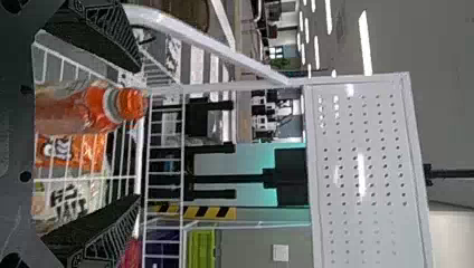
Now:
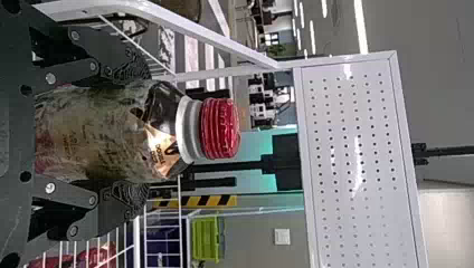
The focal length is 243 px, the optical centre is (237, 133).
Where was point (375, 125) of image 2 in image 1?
[385, 147]
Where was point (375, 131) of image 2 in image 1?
[385, 153]
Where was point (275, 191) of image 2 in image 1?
[275, 206]
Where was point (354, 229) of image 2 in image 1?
[363, 255]
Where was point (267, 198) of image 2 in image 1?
[267, 212]
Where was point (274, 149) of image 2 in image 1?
[276, 163]
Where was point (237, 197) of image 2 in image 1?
[236, 209]
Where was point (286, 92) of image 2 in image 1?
[289, 105]
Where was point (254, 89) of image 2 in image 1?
[256, 101]
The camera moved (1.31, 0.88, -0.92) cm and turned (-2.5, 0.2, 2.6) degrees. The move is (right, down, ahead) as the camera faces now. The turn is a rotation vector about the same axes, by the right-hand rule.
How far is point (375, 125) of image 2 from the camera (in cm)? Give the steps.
In image 1: (385, 147)
Lens distortion: small
Corrected for the turn = (385, 147) rotated by (2.5, -0.2, -2.6) degrees = (384, 130)
Disparity in x = 384 - 375 = 9 px, too small to triangulate
Depth by eye ≈ 43.8 cm
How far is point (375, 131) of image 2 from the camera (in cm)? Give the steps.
In image 1: (385, 153)
Lens distortion: small
Corrected for the turn = (385, 153) rotated by (2.5, -0.2, -2.6) degrees = (384, 136)
Disparity in x = 384 - 375 = 9 px, too small to triangulate
Depth by eye ≈ 43.7 cm
